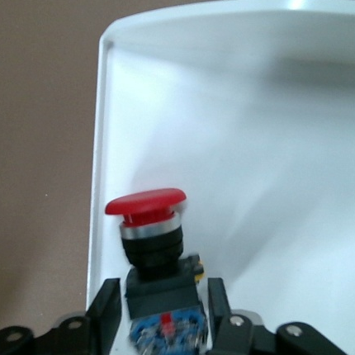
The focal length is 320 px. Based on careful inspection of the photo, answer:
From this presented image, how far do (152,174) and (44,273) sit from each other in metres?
0.243

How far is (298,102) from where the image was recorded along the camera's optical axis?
163 millimetres

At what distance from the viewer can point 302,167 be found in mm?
168

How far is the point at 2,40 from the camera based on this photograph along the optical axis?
310mm

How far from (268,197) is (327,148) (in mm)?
40

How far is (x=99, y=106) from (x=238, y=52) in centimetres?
7.5

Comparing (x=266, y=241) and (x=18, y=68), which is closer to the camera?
(x=266, y=241)

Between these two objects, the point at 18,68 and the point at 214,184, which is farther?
the point at 18,68

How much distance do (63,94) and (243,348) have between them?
0.289m

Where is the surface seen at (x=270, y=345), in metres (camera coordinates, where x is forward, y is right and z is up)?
(0.107, 0.032, -0.057)

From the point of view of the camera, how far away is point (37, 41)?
0.309 meters

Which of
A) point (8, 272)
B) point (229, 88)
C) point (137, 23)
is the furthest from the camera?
point (8, 272)

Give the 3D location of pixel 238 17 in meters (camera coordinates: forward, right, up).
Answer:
(0.110, 0.021, 0.056)

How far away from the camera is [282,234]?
17.3 cm

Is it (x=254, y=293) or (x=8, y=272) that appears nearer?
(x=254, y=293)

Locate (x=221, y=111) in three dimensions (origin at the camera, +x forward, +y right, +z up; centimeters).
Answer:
(16.5, 2.3, 3.4)

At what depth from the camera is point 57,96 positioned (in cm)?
31.6

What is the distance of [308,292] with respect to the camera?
0.176m

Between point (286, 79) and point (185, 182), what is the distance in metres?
0.074

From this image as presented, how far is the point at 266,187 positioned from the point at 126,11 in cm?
23.0

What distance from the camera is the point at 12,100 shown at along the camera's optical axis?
31.8 centimetres

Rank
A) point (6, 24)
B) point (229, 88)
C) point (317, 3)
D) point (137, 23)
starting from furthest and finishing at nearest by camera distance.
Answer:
point (6, 24) > point (229, 88) > point (137, 23) > point (317, 3)

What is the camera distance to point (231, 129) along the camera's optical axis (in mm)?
166
